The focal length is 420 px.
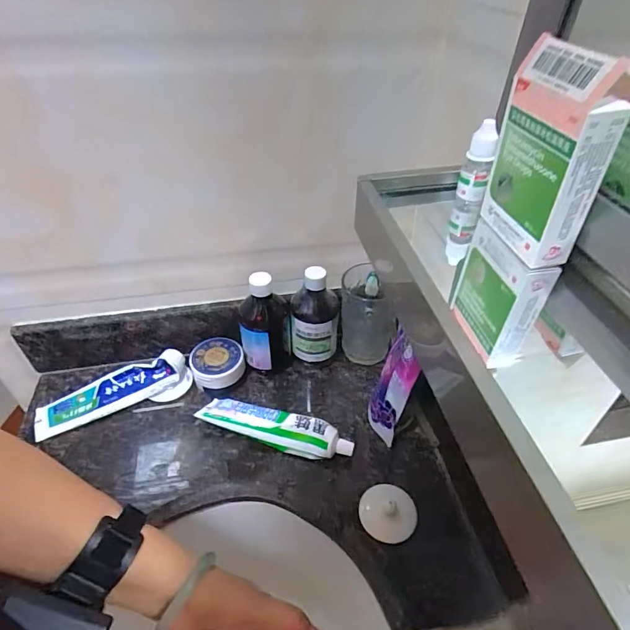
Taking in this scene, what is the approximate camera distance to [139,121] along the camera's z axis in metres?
0.397

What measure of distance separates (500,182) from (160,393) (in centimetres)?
45.7

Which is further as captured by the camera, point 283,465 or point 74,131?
point 283,465

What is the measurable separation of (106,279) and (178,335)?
0.114 m

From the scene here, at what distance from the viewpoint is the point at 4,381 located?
1.870ft

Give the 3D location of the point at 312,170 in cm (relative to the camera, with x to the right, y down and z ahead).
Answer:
(-0.2, -16.3, 47.3)

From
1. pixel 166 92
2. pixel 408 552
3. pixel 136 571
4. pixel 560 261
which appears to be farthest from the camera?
pixel 408 552

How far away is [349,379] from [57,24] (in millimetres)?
468

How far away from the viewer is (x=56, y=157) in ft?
1.382

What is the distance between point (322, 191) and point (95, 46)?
25.4 centimetres

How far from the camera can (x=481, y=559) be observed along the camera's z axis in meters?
0.398

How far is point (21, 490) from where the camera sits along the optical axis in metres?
0.293

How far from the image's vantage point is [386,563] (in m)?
0.407

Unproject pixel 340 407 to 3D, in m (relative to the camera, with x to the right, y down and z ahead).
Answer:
(0.033, 0.117, 0.535)

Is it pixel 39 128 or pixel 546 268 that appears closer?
pixel 546 268

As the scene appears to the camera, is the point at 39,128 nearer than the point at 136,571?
No

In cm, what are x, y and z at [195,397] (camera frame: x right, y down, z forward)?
(-15.3, 10.6, 53.8)

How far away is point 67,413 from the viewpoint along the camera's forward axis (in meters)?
0.515

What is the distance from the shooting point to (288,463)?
47.9 cm

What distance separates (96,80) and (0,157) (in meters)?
0.132

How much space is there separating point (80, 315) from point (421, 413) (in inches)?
17.45

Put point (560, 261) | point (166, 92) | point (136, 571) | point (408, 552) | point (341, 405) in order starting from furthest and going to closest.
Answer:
point (341, 405) > point (408, 552) > point (166, 92) > point (136, 571) > point (560, 261)

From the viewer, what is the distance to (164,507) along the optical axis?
0.437 meters
